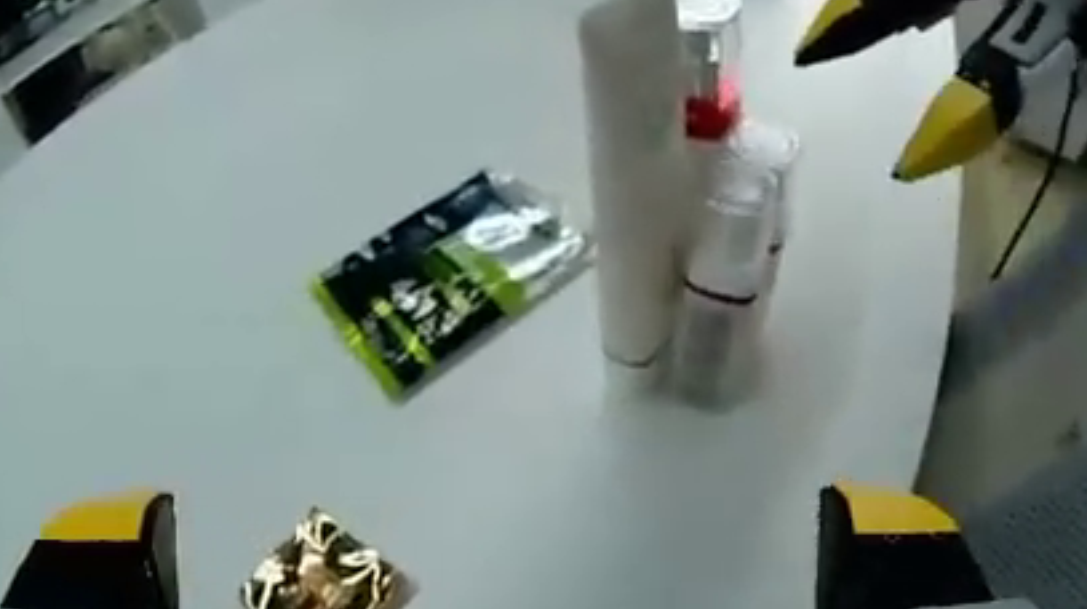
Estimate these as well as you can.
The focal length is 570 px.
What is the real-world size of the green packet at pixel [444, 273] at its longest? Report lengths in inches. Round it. About 6 in.
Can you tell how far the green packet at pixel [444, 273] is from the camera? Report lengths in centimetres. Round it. I'd say 33 cm.
